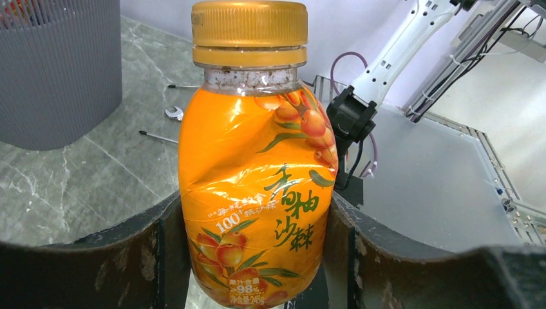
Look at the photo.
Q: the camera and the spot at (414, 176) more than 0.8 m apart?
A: Nope
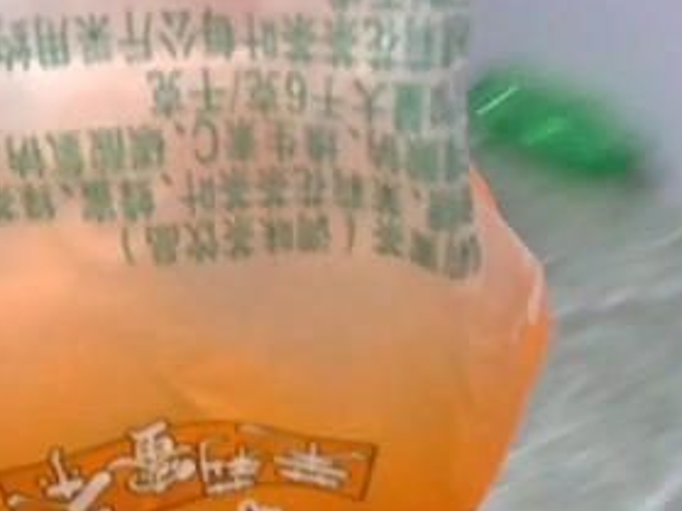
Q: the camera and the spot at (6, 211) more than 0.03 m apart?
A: Yep
